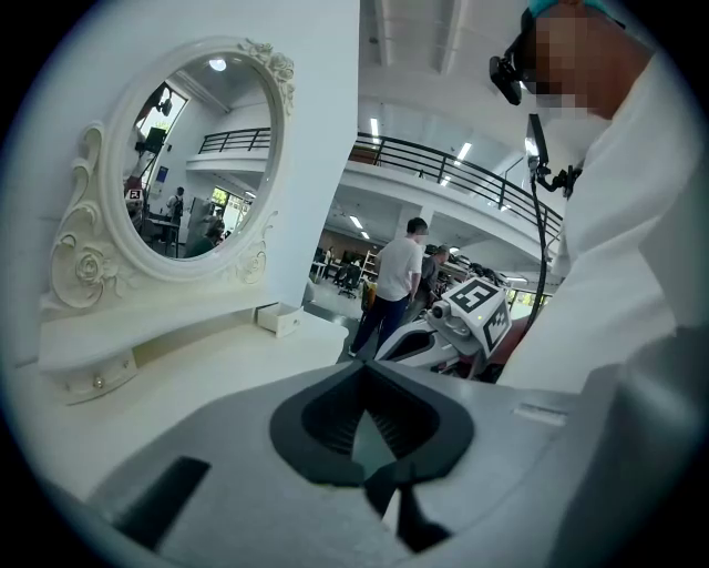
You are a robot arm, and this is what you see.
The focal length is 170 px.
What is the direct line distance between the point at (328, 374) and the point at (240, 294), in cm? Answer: 58
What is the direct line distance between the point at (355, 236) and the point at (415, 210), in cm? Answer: 189
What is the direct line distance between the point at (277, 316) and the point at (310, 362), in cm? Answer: 18
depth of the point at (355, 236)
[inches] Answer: 182
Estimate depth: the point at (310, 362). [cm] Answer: 46
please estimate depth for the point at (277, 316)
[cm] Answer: 51
